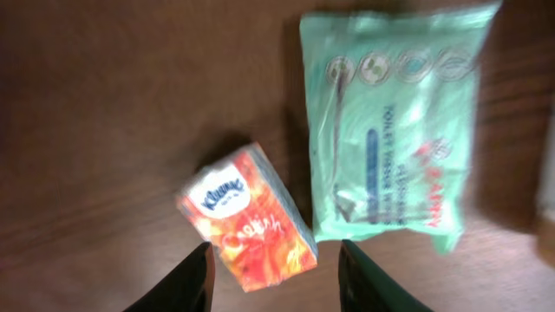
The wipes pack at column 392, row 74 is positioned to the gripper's right.
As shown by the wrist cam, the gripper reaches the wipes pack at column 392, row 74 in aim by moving up.
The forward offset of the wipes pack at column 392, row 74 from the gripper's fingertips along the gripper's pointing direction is 5.8 cm.
